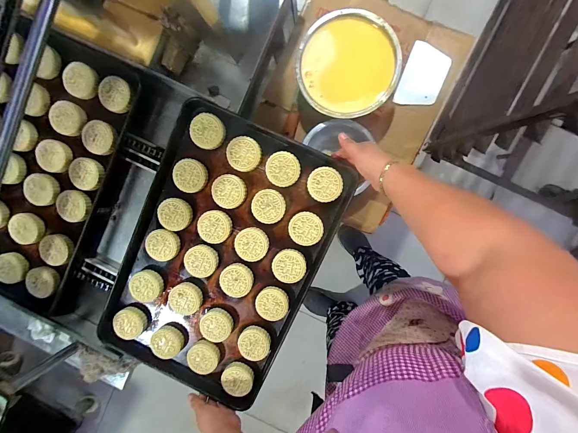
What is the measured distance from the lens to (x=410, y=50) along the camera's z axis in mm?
711

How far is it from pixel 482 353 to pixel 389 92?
58.3 cm

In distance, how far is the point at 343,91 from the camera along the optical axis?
2.212 ft

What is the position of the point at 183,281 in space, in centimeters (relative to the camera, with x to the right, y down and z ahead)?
(-24.6, 15.2, 67.3)

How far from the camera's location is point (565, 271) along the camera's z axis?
25.3 centimetres

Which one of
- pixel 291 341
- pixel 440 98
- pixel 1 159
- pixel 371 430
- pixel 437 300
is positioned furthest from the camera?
pixel 291 341

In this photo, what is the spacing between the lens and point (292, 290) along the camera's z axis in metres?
0.638

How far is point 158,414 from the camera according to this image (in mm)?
1690

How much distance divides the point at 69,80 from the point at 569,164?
1739 mm

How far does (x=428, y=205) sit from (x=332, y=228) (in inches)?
9.36

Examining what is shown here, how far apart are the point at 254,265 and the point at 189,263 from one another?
0.471ft

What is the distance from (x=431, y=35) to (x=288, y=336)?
1198 mm

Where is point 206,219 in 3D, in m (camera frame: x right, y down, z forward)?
(-0.179, 0.007, 0.621)

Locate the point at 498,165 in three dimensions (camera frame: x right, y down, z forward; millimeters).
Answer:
(893, -217, 1222)

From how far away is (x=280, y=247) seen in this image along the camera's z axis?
63.2 centimetres

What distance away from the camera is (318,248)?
2.063ft

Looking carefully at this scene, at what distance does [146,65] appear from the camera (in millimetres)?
579

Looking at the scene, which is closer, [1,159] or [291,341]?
[1,159]

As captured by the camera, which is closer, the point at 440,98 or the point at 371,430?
the point at 371,430

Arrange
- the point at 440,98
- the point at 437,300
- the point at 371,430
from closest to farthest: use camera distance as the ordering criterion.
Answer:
the point at 371,430 → the point at 437,300 → the point at 440,98

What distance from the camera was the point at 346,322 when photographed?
28.08 inches

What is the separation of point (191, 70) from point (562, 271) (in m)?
0.733
